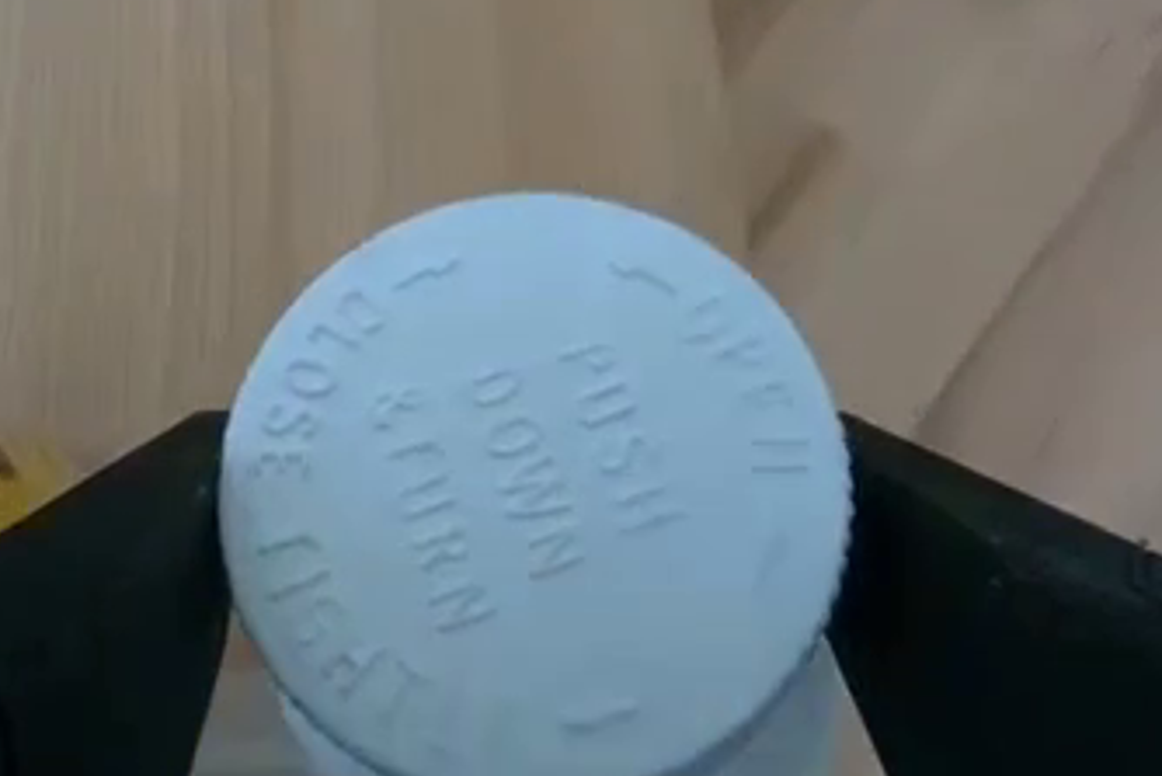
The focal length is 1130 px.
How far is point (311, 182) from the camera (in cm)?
25.1
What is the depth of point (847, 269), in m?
0.370
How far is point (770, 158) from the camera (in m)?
0.386
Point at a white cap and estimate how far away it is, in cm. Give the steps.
Pixel: (537, 468)
Edges: (241, 605), (828, 409)
Size in pixels = √((828 - 241)² + (605 - 409)²) = 619 px
Real size ≈ 4.9 cm
Depth = focal length × real size / size in pixels = 1130 × 4.9 / 619 = 8.9 cm
